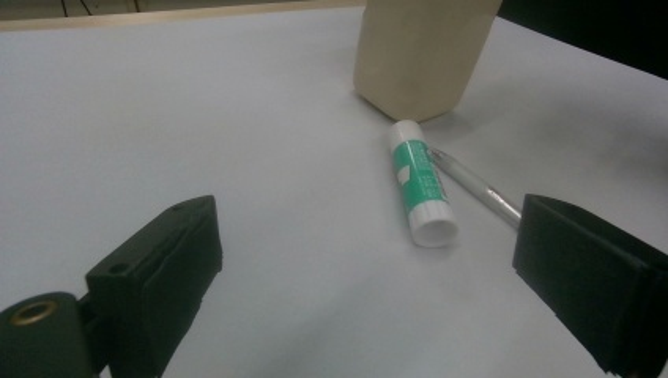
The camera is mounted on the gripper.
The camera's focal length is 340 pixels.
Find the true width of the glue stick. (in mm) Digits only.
22
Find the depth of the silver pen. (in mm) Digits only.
236
